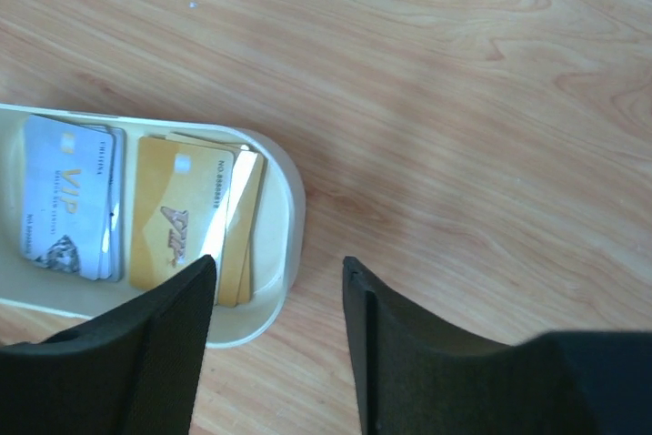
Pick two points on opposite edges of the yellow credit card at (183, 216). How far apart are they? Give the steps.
Real span ≈ 5.4 cm
Edge pixels: (133, 212), (227, 220)
Span in the image = √((227 − 133)² + (220 − 212)²) = 94 px
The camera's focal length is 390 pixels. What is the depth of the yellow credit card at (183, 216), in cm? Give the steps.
Distance from the camera = focal length × real span ÷ span in the image = 390 × 5.4 ÷ 94 = 22.4 cm
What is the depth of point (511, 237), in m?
0.188
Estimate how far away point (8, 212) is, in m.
0.234
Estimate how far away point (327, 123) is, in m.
0.195
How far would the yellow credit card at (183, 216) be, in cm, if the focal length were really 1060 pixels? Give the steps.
Distance from the camera = focal length × real span ÷ span in the image = 1060 × 5.4 ÷ 94 = 60.9 cm
